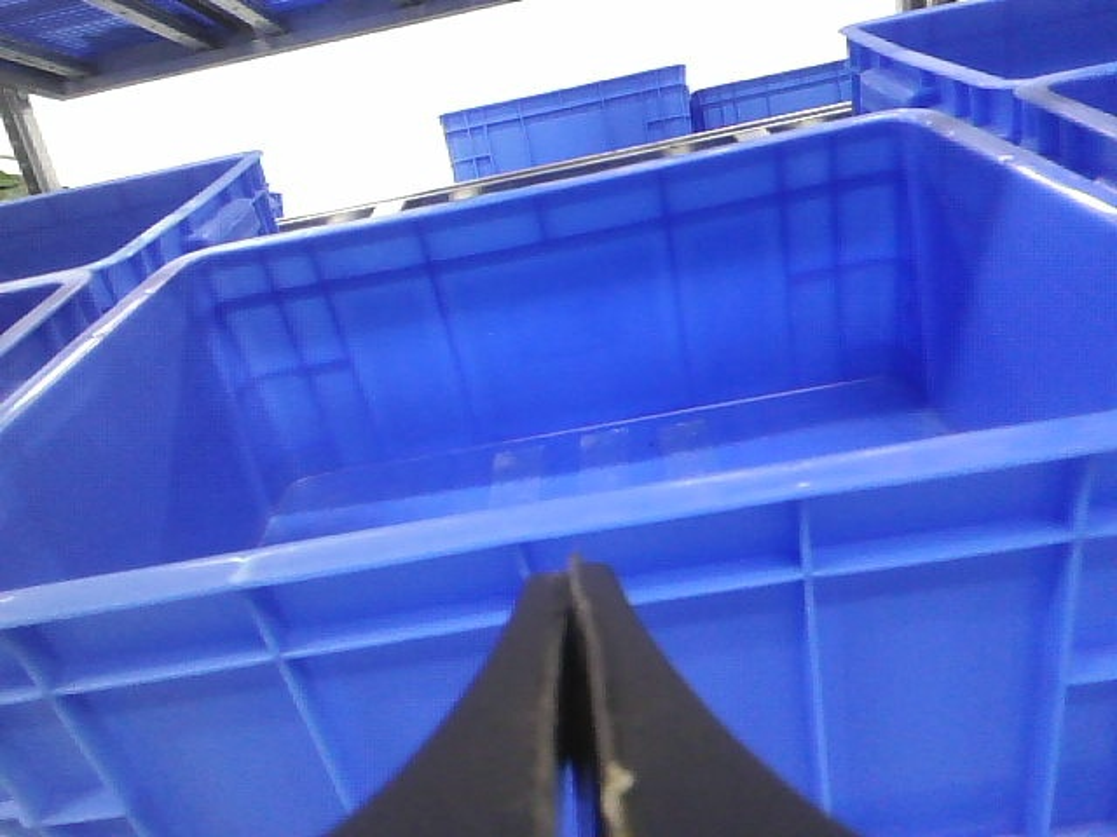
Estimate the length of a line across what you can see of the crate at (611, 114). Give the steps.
Actual span ≈ 38.1 cm
Edges: (448, 149), (687, 98)
Apparent span = √((687 - 448)² + (149 - 98)²) = 244 px
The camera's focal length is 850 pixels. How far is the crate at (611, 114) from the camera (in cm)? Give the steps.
Distance from the camera = focal length · actual span / apparent span = 850 · 38.1 / 244 = 132.7 cm
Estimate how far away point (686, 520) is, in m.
0.204
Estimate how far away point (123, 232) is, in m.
0.789
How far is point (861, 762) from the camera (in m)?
0.244
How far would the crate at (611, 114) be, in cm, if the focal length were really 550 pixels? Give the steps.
Distance from the camera = focal length · actual span / apparent span = 550 · 38.1 / 244 = 85.9 cm
